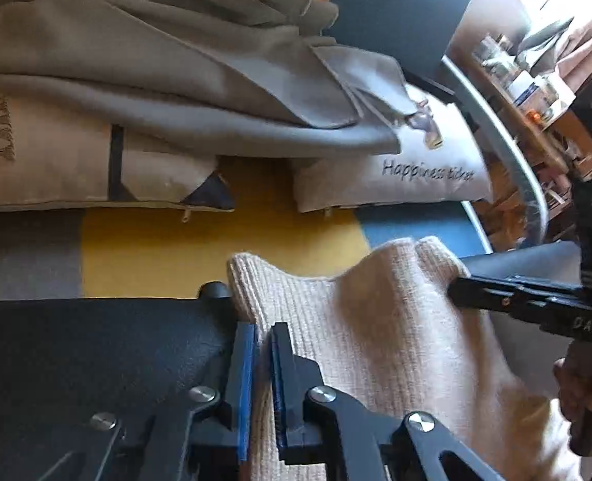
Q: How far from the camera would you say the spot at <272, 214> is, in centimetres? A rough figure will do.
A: 41 cm from the camera.
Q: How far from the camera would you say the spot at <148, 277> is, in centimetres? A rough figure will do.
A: 30 cm from the camera.
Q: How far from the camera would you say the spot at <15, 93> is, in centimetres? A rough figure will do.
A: 19 cm from the camera.
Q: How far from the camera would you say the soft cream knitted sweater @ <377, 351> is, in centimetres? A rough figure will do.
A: 16 cm from the camera.
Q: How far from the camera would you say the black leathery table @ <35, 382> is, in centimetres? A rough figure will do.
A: 8 cm from the camera.
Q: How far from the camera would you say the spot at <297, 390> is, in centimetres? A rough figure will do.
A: 9 cm from the camera.
